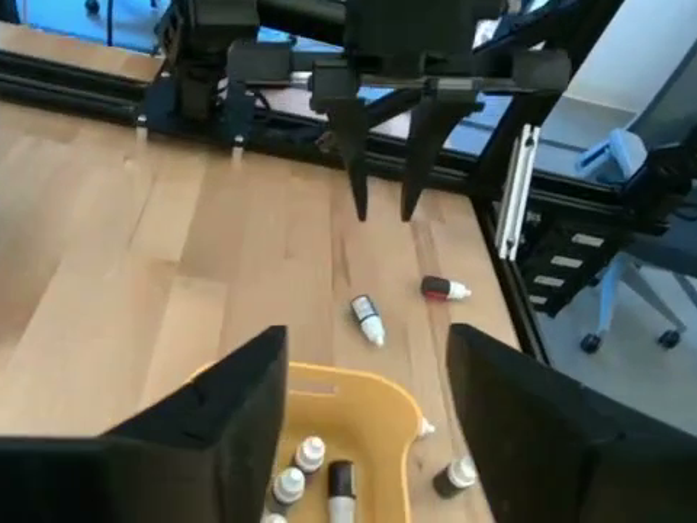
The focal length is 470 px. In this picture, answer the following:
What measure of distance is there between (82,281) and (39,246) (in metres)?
0.054

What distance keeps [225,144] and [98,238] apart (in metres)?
0.187

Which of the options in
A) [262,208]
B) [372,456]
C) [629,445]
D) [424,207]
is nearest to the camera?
[629,445]

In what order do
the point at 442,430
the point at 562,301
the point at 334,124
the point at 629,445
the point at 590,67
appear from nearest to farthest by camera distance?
1. the point at 629,445
2. the point at 334,124
3. the point at 442,430
4. the point at 562,301
5. the point at 590,67

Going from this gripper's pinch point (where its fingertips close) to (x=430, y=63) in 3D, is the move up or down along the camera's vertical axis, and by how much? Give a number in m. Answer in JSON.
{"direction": "up", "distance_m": 0.131}

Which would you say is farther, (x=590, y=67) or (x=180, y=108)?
(x=590, y=67)

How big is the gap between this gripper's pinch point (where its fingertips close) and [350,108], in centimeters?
18.5

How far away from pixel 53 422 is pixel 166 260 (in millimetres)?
161

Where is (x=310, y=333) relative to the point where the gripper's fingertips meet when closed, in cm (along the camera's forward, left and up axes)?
(29.3, 3.6, -4.2)

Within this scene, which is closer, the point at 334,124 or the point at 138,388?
the point at 334,124

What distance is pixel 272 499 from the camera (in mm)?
285

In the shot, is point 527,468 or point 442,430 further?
point 442,430

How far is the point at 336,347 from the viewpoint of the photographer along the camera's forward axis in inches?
15.74

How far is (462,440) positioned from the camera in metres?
0.087

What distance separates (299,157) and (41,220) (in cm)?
28.5

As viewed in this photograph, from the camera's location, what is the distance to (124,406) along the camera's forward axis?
1.029ft

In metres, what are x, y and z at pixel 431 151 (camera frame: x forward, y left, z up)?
(0.281, -0.048, 0.064)

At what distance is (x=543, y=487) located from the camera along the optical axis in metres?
0.065

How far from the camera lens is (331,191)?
54.9 cm

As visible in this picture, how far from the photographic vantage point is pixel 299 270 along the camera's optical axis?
44.8 cm

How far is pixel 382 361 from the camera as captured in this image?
40.6cm

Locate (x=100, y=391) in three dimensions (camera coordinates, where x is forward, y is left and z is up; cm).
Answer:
(31.6, 17.4, -9.1)

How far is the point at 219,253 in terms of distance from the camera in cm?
43.3

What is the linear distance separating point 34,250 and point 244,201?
0.659 feet

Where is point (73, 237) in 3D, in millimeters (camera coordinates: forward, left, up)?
(397, 243, 21)

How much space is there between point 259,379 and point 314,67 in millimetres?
221

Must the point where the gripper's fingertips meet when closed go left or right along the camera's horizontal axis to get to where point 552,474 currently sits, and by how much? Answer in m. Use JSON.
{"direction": "right", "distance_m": 0.024}
